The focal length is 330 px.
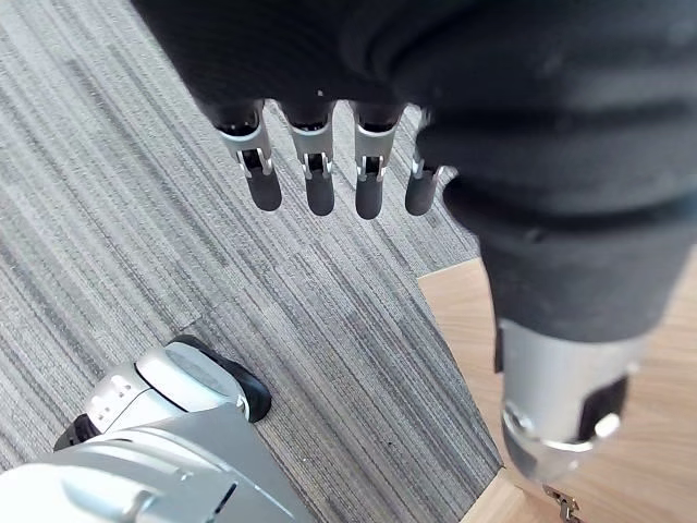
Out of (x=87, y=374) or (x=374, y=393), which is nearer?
(x=87, y=374)

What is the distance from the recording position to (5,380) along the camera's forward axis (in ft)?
1.489

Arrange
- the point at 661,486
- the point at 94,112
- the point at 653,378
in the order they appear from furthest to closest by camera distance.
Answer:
the point at 94,112, the point at 661,486, the point at 653,378

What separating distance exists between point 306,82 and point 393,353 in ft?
2.041

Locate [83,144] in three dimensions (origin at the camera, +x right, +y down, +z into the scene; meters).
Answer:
(-0.447, -0.206, 0.537)

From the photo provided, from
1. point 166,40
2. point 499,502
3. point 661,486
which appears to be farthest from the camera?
point 499,502

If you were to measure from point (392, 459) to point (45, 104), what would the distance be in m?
0.842

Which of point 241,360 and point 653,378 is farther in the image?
point 241,360

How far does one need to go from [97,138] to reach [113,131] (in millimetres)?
28

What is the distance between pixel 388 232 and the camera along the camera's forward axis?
694mm

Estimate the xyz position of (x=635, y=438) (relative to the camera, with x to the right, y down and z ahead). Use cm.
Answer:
(31.0, 18.7, 37.0)

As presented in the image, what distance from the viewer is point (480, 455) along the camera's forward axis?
67.4cm

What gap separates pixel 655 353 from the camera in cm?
31.4

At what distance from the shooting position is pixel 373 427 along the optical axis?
2.007 ft

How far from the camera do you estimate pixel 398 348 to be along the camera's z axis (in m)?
0.655

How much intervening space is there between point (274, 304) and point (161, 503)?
1.489 feet

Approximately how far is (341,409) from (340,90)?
23.73 inches

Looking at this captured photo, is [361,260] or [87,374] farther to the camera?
[361,260]

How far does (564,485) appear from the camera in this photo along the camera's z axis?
50.9cm

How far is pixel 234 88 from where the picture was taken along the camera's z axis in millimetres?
73

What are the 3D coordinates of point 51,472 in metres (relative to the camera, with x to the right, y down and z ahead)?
(-0.142, 0.093, 0.151)

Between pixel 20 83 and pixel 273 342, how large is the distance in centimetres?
58.3

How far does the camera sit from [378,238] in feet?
2.248
